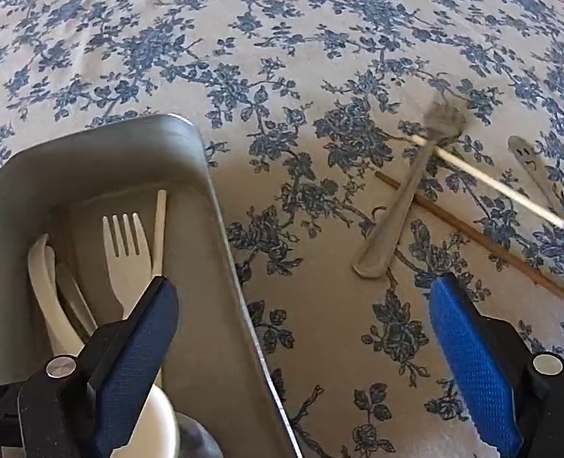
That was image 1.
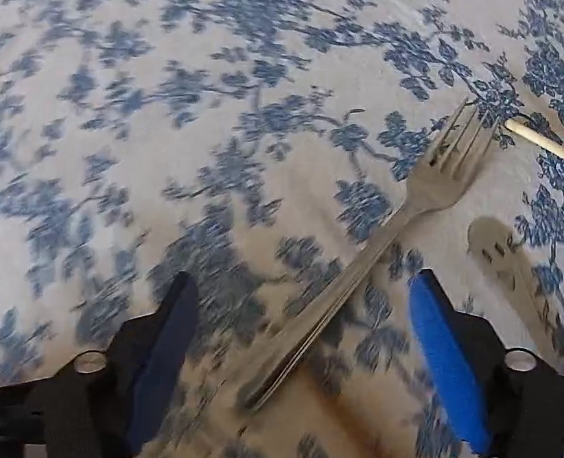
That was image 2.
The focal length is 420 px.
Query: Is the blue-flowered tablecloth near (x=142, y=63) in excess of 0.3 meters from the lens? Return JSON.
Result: {"value": false}
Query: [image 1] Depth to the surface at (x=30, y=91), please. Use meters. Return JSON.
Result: {"value_m": 0.320}
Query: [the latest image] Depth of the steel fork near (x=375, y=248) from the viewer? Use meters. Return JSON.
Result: {"value_m": 0.181}
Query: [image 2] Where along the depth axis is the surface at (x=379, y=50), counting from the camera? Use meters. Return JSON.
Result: {"value_m": 0.231}
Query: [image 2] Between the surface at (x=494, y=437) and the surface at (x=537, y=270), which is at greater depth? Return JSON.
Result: {"value": "surface at (x=537, y=270)"}
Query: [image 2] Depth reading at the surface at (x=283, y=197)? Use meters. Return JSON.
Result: {"value_m": 0.198}
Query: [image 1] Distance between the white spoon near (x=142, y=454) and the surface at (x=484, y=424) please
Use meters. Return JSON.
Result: {"value_m": 0.112}
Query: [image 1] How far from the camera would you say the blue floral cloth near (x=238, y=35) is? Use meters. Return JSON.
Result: {"value_m": 0.354}
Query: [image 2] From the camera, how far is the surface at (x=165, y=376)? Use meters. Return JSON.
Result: {"value_m": 0.092}
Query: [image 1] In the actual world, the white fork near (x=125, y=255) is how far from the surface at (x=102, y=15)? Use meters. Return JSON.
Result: {"value_m": 0.326}
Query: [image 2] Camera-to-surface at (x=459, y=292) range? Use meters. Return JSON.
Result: {"value_m": 0.166}
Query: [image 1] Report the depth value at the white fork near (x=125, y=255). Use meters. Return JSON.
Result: {"value_m": 0.214}
